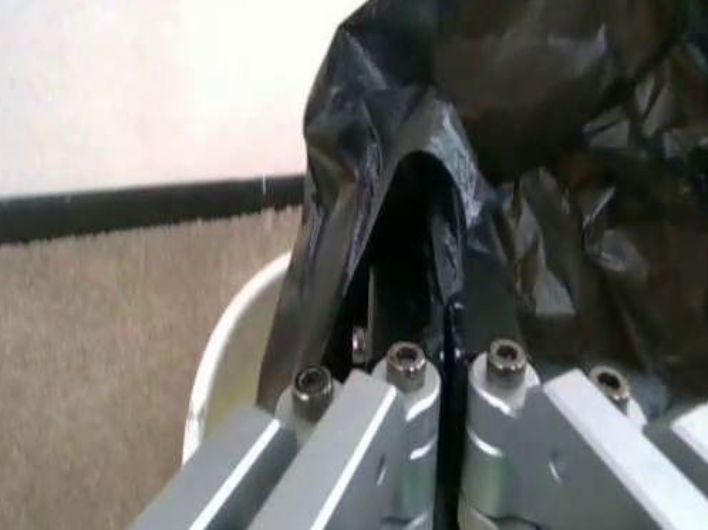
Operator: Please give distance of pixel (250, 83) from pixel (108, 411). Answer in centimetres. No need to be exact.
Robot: 31 cm
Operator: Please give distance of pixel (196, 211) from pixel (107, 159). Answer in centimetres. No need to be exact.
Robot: 13 cm
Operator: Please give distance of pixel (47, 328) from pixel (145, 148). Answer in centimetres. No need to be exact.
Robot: 17 cm
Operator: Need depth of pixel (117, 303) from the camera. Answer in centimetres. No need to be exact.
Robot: Maybe 55 cm.
